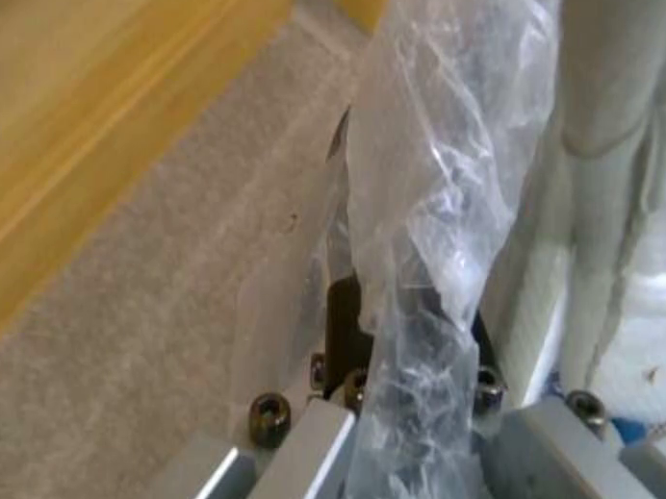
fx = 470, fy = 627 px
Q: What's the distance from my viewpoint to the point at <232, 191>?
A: 0.560 meters
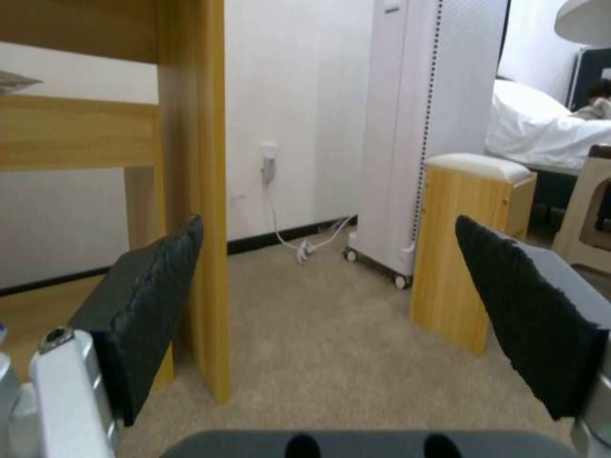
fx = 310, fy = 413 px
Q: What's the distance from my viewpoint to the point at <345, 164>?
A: 1.817 meters
